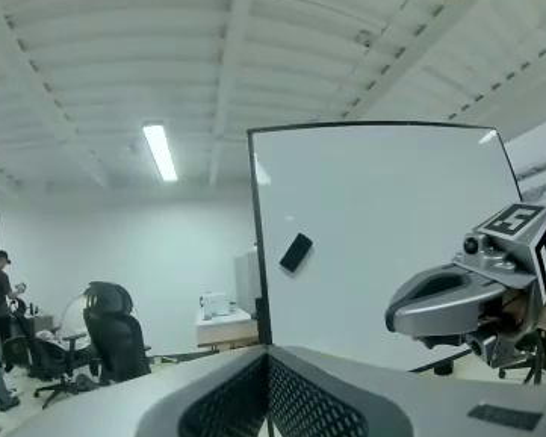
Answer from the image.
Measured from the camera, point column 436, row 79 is 2.05 m away.
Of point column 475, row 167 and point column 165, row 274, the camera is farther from point column 165, row 274.
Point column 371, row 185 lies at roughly 0.75 m from the camera.
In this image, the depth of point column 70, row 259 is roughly 2.83 m.
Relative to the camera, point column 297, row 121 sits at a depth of 2.77 m.
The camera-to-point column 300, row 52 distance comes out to 1.76 m.
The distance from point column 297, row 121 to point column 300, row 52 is 1.04 m.
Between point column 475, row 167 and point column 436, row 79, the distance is 2.09 m.
